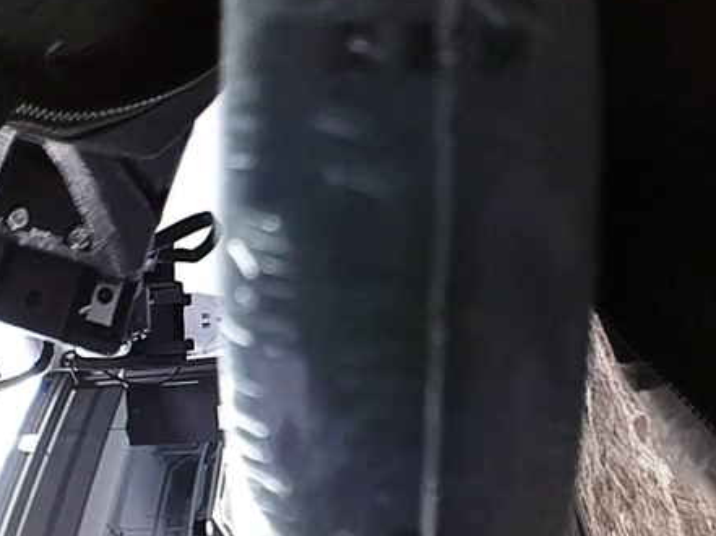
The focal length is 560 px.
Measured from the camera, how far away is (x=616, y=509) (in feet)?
0.95

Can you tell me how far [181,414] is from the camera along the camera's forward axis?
1.09m

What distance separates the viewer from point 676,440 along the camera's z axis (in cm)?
21.6

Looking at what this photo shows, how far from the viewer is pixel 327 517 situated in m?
0.05

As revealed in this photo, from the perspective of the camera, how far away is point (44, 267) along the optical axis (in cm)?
16.7

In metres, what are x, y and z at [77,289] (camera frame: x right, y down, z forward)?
(-0.096, 0.006, 0.174)

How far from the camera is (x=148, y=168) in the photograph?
6.36 inches

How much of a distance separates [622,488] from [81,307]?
0.29 m

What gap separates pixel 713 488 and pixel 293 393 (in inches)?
8.39

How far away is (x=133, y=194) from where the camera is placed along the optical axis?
0.15 metres

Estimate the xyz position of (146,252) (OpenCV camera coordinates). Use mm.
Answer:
(-67, -5, 168)

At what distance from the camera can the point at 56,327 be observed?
0.560ft

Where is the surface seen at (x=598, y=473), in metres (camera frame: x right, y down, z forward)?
(0.156, 0.133, 0.321)

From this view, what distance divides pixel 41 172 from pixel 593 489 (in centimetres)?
35.6

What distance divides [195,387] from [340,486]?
1.11m

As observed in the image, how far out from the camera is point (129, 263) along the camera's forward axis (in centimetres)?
16.3
